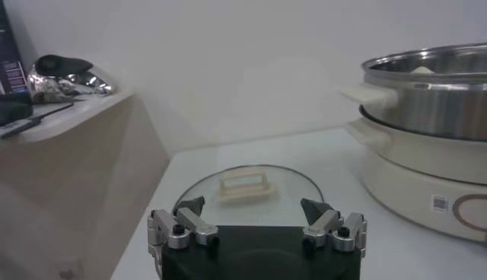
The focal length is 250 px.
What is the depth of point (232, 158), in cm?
65.1
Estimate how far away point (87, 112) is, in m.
0.478
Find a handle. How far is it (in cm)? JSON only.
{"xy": [367, 94], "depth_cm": 34.1}
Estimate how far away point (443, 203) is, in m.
0.319
